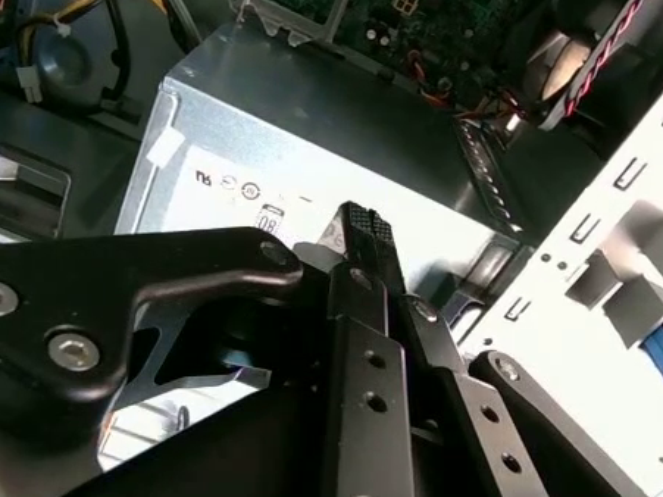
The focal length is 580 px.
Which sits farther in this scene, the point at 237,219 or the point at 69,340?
the point at 237,219

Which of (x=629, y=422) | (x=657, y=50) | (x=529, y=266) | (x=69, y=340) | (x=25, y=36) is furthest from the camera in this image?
(x=629, y=422)

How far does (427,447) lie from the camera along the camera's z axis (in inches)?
3.57

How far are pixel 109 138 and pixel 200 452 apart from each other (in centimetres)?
31.3

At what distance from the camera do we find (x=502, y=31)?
0.312 m

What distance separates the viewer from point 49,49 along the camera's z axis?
33.1 cm

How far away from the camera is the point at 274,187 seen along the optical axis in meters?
0.209

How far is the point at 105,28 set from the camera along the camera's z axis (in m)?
0.328

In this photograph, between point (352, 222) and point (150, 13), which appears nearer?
point (352, 222)

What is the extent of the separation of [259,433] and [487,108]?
0.924ft

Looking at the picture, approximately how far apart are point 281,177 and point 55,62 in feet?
0.682

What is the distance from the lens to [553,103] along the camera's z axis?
0.644 ft

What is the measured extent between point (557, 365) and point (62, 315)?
437 mm

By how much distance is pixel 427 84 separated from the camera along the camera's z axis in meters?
0.325

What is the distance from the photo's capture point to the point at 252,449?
75 millimetres

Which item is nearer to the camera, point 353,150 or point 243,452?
point 243,452

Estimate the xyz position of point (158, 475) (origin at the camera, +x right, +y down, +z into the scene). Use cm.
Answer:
(-2.0, 2.6, 6.5)

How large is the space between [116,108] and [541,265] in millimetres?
264

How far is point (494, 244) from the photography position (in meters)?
0.217

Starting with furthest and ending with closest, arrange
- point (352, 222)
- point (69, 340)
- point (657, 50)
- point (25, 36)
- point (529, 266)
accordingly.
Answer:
1. point (25, 36)
2. point (529, 266)
3. point (657, 50)
4. point (352, 222)
5. point (69, 340)

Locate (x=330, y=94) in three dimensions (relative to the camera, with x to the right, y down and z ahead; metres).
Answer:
(-0.001, -0.067, 0.258)

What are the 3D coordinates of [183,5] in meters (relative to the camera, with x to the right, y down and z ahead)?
(-0.077, -0.126, 0.307)

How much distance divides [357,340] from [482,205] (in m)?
0.151
